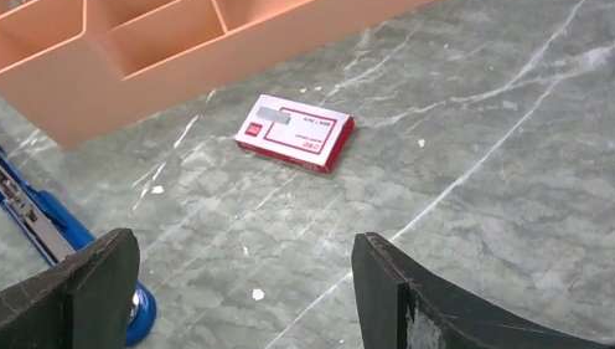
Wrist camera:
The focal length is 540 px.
Q: At what distance from the camera does point (406, 165) appear? Answer in a sentence.
A: The camera is 323 mm from point (406, 165).
Q: Find the depth of the white-and-red box at (295, 132). Answer in a sentence.
A: That's 345 mm.
Q: I'd like the distance from the camera to point (166, 58). Tell me briefly.
A: Depth: 393 mm.
